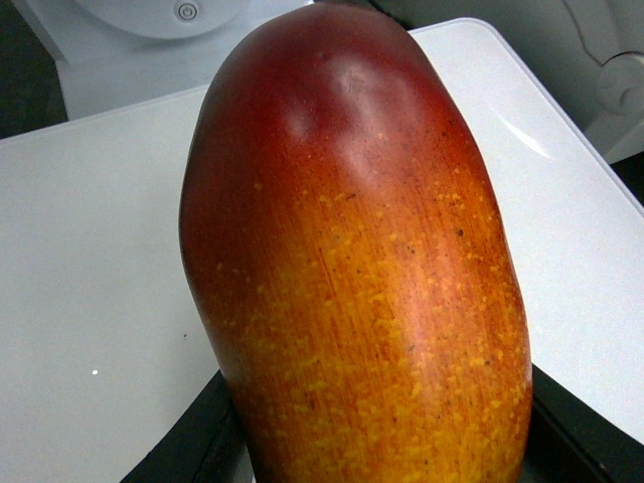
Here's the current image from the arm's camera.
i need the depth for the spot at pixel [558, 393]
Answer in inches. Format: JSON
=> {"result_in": 3.0}
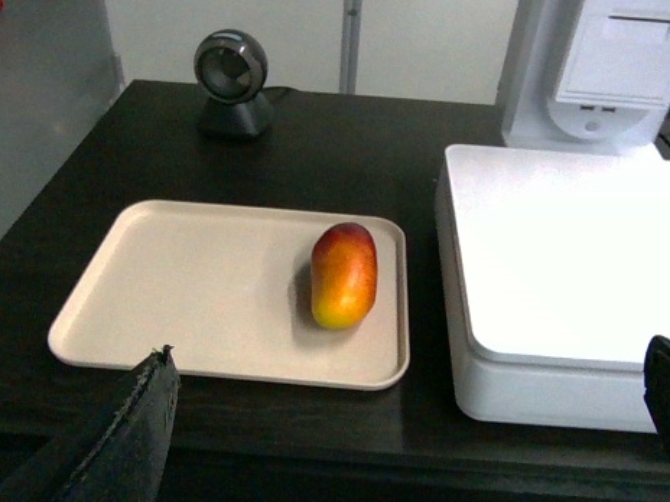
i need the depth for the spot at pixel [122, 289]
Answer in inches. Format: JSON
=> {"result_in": 21.7}
